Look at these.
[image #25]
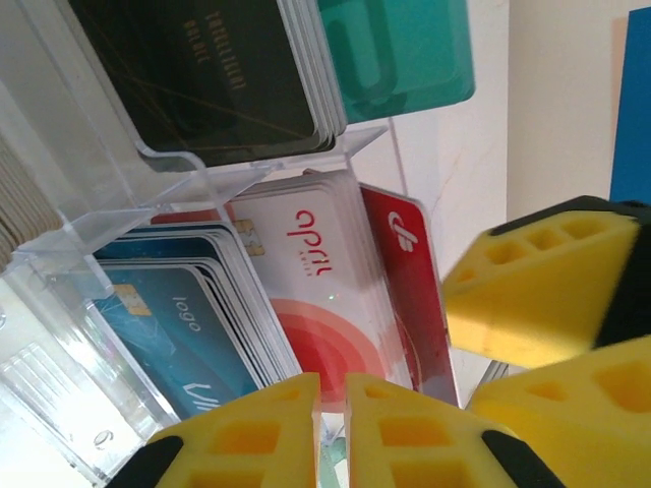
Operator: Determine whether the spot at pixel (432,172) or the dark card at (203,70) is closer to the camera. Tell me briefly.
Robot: Going with the dark card at (203,70).
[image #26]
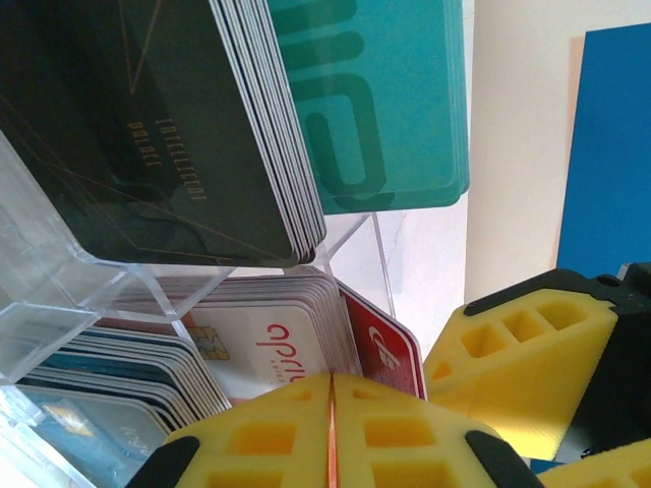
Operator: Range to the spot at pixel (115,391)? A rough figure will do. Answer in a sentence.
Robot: The camera is 8cm from the spot at pixel (115,391).
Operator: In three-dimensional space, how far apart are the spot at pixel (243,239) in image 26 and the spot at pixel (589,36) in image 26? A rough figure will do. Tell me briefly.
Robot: Estimated: 61cm.
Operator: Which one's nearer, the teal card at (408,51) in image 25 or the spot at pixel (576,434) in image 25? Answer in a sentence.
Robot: That's the spot at pixel (576,434) in image 25.
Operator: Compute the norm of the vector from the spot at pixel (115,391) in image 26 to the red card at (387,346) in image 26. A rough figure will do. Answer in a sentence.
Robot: My estimate is 5cm.
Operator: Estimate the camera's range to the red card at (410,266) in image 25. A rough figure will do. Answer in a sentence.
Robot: I'd estimate 10cm.
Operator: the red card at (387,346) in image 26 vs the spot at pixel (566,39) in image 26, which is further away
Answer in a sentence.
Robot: The spot at pixel (566,39) in image 26 is further.
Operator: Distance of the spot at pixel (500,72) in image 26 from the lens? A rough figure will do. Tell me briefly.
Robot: Close to 56cm.
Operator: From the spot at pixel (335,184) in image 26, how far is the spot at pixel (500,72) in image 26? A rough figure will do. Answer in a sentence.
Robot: I'd say 58cm.
